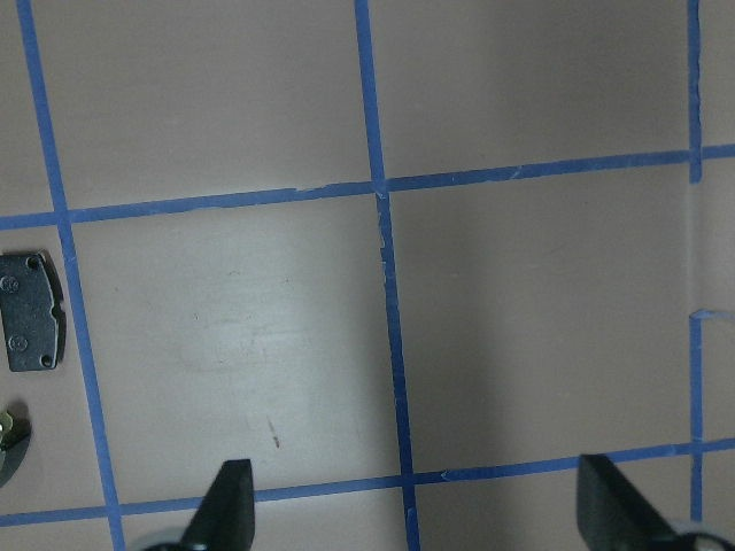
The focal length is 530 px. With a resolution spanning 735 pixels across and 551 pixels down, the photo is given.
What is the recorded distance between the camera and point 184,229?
1.327ft

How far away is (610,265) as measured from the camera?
41.7cm

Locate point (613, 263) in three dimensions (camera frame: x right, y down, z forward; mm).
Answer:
(190, -11, 416)

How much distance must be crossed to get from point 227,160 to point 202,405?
194 mm

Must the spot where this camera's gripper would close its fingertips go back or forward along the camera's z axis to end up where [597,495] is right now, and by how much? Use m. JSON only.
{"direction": "back", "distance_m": 0.028}

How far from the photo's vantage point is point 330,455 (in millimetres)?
433

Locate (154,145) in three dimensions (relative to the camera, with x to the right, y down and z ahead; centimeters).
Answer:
(-16.0, -9.8, 39.5)

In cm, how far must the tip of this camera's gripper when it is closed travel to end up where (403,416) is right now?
27.6

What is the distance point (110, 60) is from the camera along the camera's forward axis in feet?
1.265

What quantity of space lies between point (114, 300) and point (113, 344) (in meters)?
0.036

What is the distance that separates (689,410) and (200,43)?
478mm

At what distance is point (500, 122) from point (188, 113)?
0.758 feet

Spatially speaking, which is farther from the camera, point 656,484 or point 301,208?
point 656,484

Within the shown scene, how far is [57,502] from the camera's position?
0.433 metres

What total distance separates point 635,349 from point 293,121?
1.058 feet

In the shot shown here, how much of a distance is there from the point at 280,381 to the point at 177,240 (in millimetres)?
136

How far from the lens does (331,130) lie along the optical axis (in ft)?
1.303

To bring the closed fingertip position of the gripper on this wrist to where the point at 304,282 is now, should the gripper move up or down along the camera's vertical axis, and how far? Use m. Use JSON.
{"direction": "up", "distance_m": 0.053}

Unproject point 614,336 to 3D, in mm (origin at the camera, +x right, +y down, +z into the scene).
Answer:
(195, 47, 425)

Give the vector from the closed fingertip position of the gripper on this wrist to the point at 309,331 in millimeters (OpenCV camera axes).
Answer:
(-60, -15, 258)

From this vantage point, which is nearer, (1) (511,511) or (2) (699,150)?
(2) (699,150)

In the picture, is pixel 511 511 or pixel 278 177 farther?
pixel 511 511

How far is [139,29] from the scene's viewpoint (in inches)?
15.08

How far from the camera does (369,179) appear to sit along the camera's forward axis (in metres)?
0.403

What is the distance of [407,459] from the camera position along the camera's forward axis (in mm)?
435
